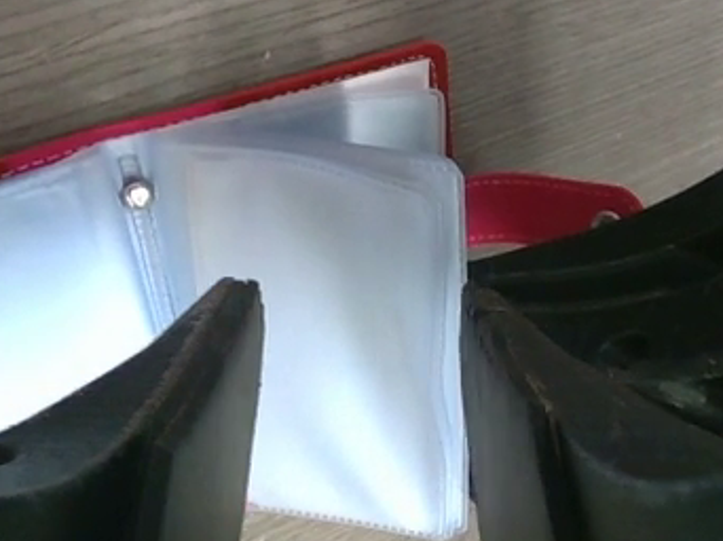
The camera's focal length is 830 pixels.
(1) Measure the sideways offset of the red cover at <510, 208> from the jaws.
Solution: right by 0.04 metres
(2) How much reach is still needed along the approach axis to get level with the red cover at <510, 208>?
Solution: 0.06 metres
